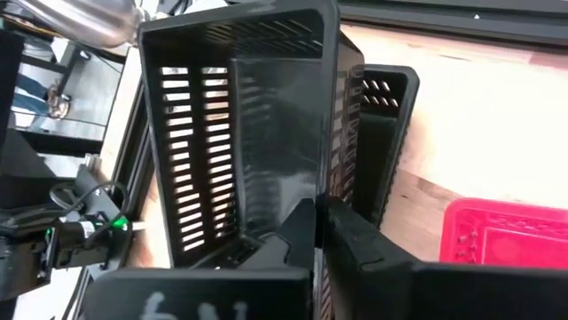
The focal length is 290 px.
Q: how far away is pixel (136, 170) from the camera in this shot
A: 46.1 cm
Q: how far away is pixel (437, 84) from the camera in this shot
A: 22.3 cm
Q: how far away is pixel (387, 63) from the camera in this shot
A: 25.1 cm
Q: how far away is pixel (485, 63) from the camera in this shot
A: 20.6 cm
